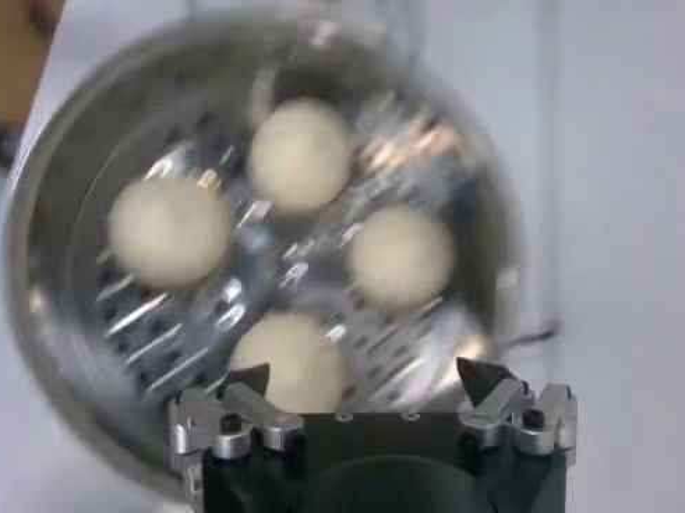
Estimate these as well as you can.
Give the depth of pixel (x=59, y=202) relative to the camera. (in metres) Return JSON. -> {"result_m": 0.280}
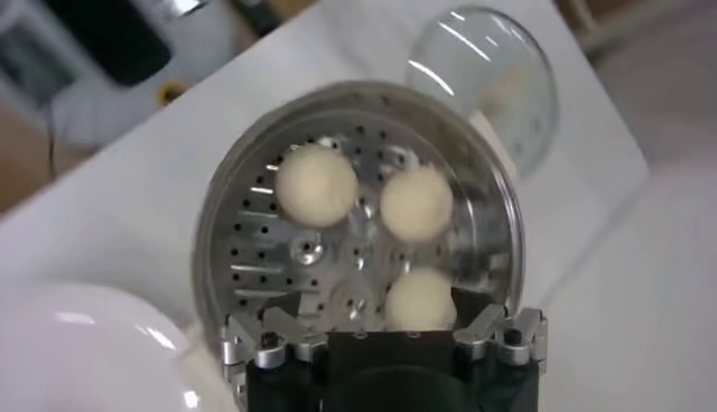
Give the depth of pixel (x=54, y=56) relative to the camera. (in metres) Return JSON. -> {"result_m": 0.846}
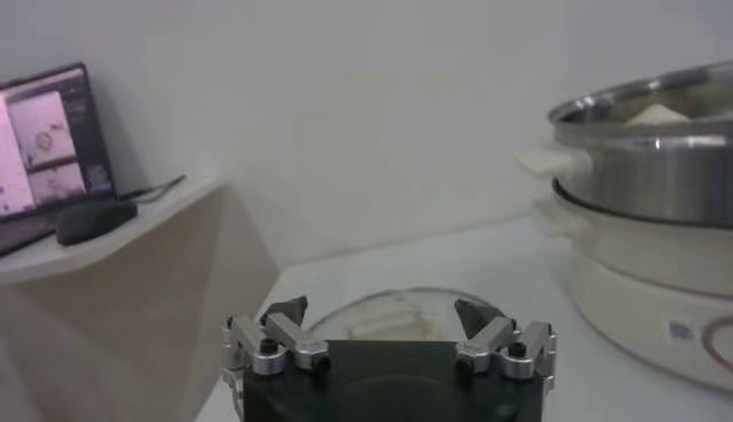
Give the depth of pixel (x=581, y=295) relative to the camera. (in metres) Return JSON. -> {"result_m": 0.395}
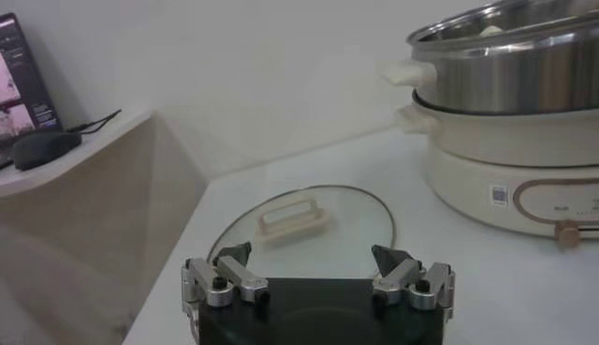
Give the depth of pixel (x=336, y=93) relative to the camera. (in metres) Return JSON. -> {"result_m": 0.683}
